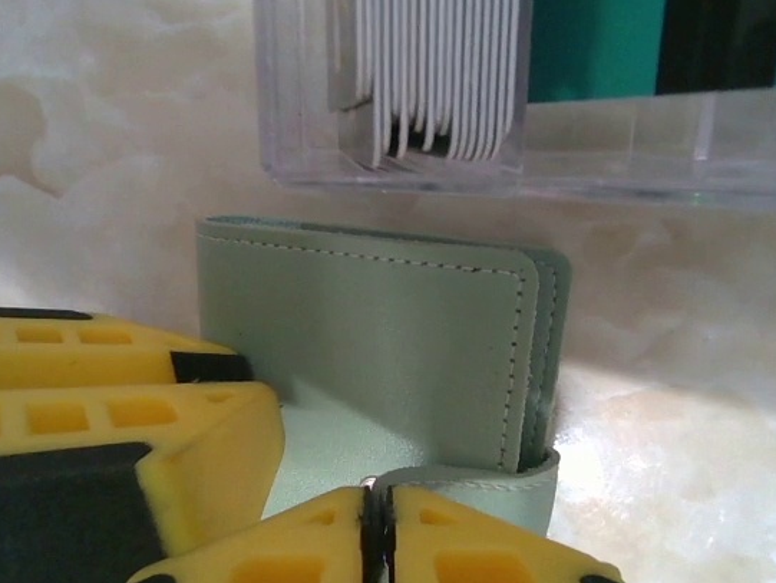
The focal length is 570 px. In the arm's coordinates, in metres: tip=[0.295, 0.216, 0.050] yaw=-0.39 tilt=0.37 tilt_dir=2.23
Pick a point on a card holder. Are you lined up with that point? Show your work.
Card holder: pixel (408, 349)
Where the gripper would land: (410, 459)
Gap right in the image ≈ -0.002 m
Gap up in the image ≈ 0.022 m
Image right, in the arm's axes = (cos(yaw), sin(yaw)) = (cos(-0.39), sin(-0.39)) = (0.925, -0.380)
Image up, in the arm's axes = (-sin(yaw), cos(yaw)) = (0.380, 0.925)
Move = gap right × image right + gap up × image up = -0.002 × (0.925, -0.380) + 0.022 × (0.380, 0.925) = (0.007, 0.021) m
Target = tip + move = (0.295, 0.216) + (0.007, 0.021) = (0.302, 0.237) m
Distance to move = √(0.007² + 0.021²) = 0.022 m
Lined up (within 0.02 m)? 0.022 ≥ 0.02, so no
